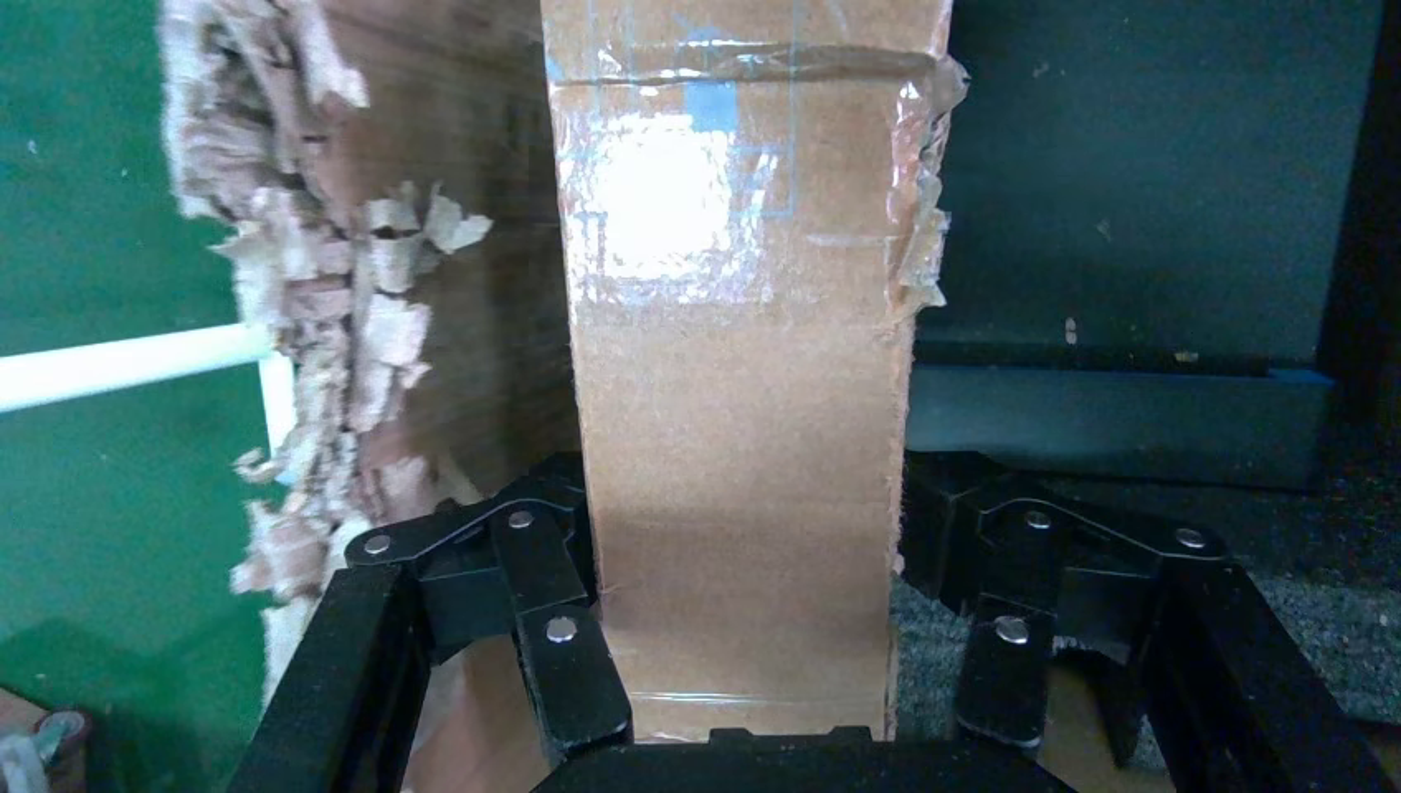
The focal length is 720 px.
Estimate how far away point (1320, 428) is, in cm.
25.4
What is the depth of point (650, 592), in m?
0.130
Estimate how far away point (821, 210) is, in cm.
10.7
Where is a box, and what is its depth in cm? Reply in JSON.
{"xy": [744, 380], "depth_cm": 11.7}
